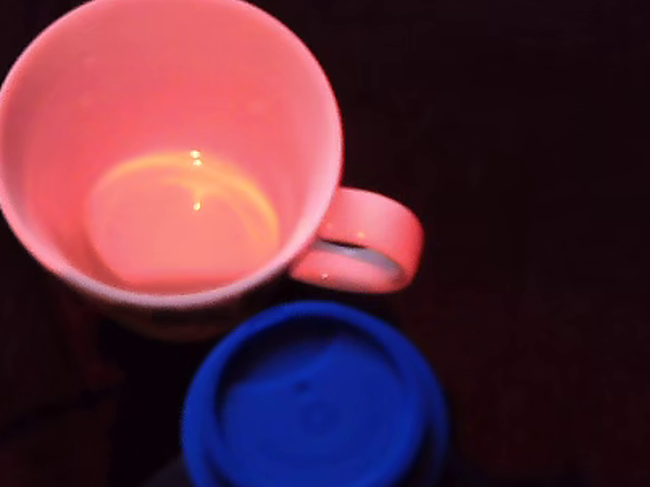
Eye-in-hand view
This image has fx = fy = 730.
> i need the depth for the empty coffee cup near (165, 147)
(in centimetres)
approximately 23.3 cm
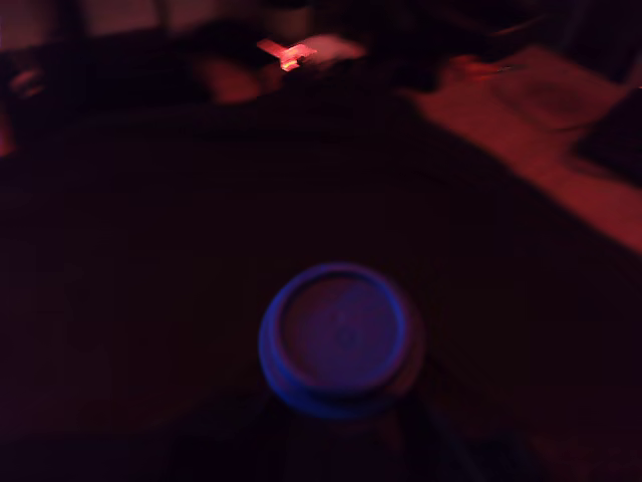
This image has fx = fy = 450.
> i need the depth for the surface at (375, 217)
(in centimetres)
approximately 34.9 cm
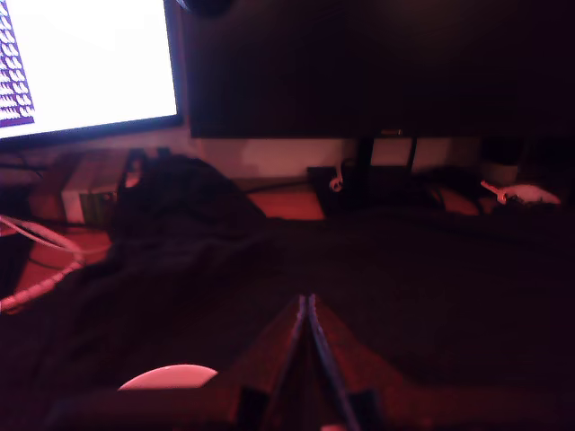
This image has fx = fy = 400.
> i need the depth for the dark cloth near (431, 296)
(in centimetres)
approximately 42.4 cm
